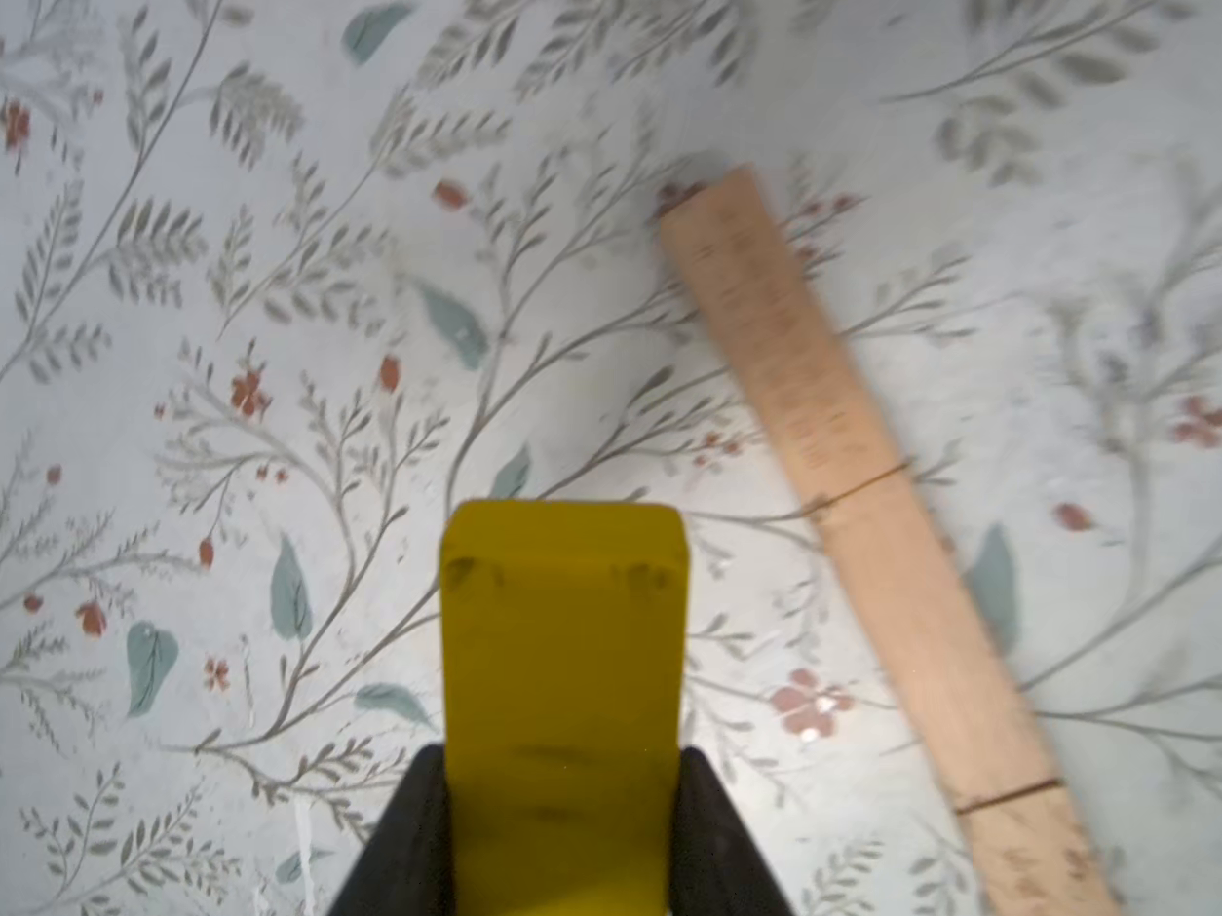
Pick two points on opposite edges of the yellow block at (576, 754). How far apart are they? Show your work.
Real size: about 2.9 cm
Edge pixels: (445, 754), (677, 754)
Size in the image = 677 - 445 = 232 px
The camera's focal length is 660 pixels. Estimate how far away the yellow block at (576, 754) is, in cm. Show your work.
Depth = focal length * real size / size in the image = 660 * 2.9 / 232 = 8.2 cm
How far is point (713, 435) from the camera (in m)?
0.174
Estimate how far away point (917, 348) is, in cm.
16.2
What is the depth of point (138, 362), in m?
0.210
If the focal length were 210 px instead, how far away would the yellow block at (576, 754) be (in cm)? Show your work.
Depth = focal length * real size / size in the image = 210 * 2.9 / 232 = 2.6 cm
